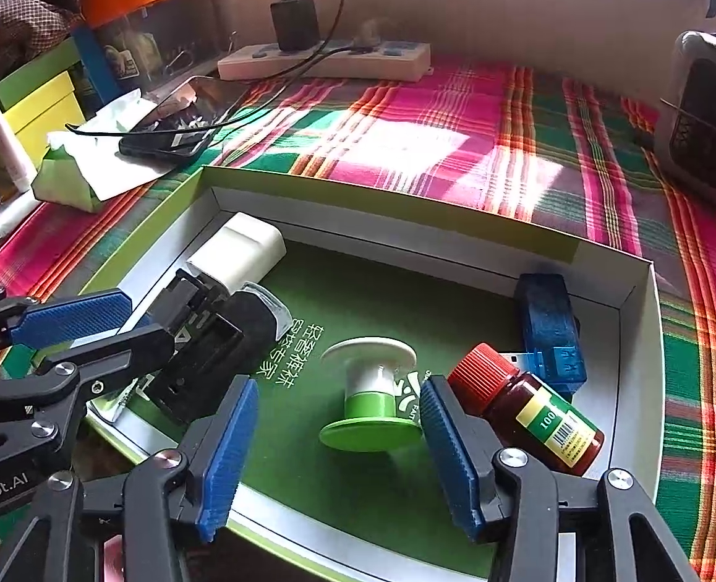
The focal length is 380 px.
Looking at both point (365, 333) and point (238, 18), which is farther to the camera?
point (238, 18)

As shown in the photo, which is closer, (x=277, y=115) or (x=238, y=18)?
(x=277, y=115)

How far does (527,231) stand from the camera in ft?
0.497

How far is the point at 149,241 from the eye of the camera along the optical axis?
0.180m

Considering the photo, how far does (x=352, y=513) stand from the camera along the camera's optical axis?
117mm

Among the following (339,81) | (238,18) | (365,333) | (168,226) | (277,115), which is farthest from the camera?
(238,18)

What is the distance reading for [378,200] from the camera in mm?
175

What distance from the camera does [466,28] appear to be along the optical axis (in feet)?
1.239

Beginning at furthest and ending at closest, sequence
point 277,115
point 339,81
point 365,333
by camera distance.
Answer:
point 339,81 > point 277,115 > point 365,333

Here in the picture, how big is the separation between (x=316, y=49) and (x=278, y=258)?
1.072 feet

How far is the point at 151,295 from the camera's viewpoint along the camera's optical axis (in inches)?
7.32

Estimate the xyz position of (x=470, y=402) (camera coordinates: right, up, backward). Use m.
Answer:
(0.037, -0.036, -0.116)

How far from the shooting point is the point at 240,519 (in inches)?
4.55

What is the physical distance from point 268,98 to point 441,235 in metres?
0.279

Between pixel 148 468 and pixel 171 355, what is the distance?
0.074 m

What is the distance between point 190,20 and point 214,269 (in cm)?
53.7

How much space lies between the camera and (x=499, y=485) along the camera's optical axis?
72mm

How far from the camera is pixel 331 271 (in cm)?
18.7

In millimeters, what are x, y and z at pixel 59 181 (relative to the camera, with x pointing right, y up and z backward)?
(-245, 91, -232)

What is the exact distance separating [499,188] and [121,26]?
0.554 m

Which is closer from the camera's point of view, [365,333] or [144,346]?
[144,346]

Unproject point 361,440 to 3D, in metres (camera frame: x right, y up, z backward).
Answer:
(0.002, -0.049, -0.118)

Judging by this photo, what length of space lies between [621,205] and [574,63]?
268mm
